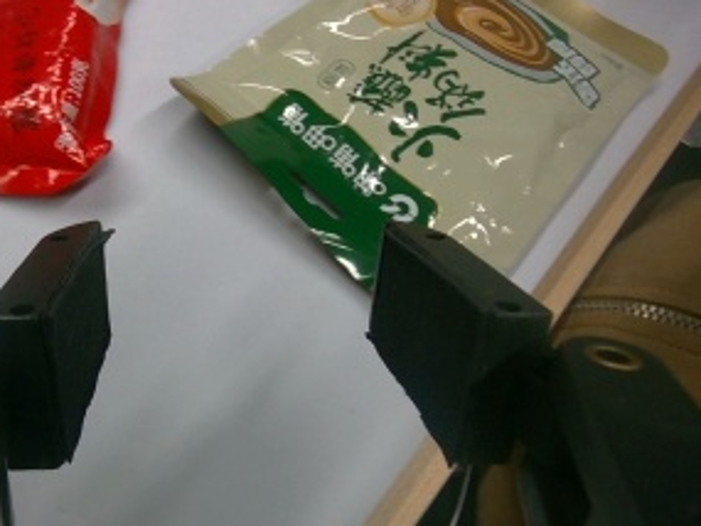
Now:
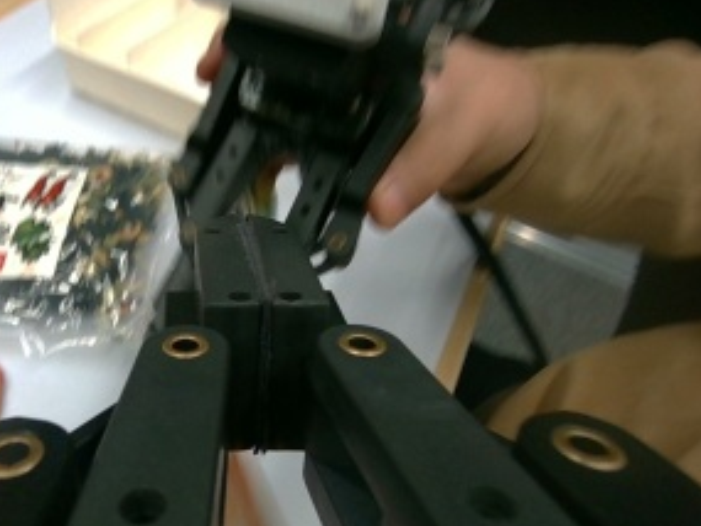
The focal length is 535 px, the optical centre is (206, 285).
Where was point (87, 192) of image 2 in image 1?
out of view
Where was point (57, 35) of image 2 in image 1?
out of view
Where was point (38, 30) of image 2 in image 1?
out of view
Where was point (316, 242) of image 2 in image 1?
moved
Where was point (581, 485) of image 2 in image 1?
on the gripper
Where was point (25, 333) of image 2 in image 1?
out of view
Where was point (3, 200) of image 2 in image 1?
out of view
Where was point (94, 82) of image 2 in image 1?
out of view
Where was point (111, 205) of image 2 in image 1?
out of view
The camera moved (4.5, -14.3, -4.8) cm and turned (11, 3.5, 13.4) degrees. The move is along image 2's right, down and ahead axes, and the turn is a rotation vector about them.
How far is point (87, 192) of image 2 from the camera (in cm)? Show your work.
Same point in image 1: out of view, so can't triangulate
Depth ~ 36.5 cm
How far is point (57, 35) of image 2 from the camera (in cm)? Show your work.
Same point in image 1: out of view, so can't triangulate
Depth ~ 43.1 cm
